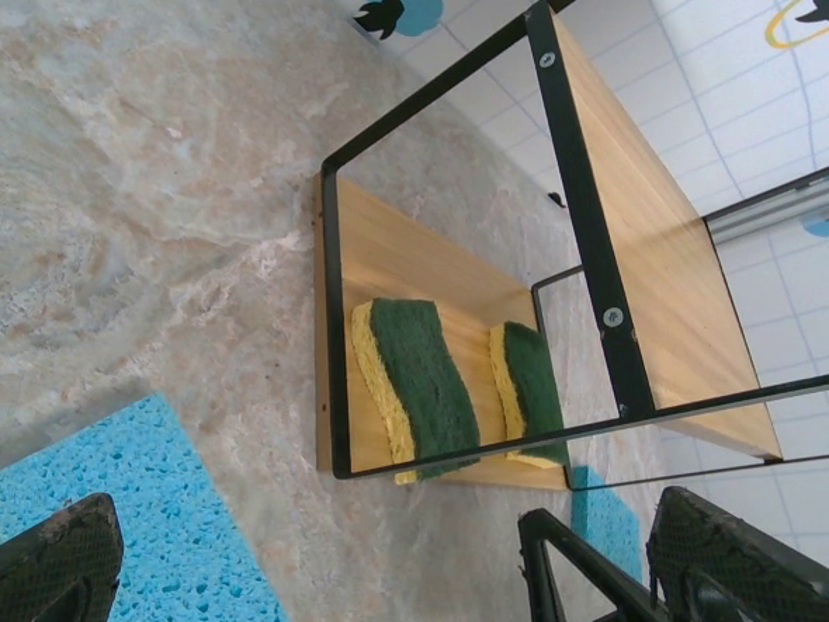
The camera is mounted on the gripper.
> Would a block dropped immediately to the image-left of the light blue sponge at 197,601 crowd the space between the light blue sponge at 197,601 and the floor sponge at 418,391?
no
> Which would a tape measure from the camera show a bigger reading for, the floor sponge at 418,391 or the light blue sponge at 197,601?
the floor sponge
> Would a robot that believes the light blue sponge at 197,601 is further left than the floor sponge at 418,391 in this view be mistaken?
no
